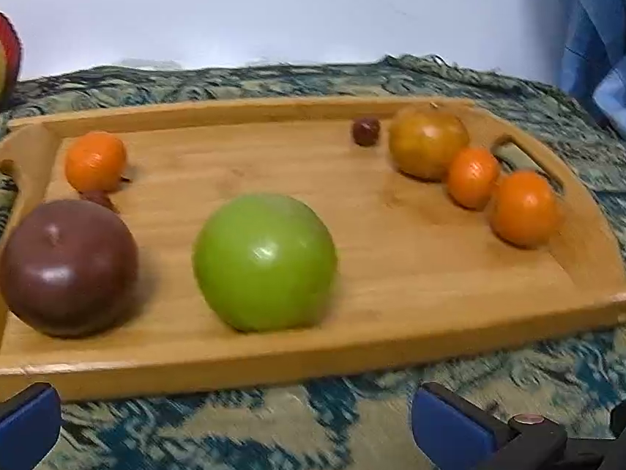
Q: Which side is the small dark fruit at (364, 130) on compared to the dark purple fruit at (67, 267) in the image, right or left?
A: Right
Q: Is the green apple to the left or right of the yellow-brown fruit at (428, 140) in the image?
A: Left
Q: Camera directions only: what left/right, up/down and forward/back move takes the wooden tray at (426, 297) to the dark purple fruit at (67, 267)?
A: 16.4 cm to the left / 1.6 cm up / 4.3 cm back
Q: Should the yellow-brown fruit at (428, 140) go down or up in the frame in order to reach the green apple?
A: Down
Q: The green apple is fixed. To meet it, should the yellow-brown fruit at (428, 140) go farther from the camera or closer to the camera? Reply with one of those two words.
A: Closer
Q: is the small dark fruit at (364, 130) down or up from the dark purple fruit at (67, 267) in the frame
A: Up
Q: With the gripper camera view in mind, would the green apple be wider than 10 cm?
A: No
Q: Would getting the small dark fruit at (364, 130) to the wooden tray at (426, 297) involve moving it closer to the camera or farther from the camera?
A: Closer
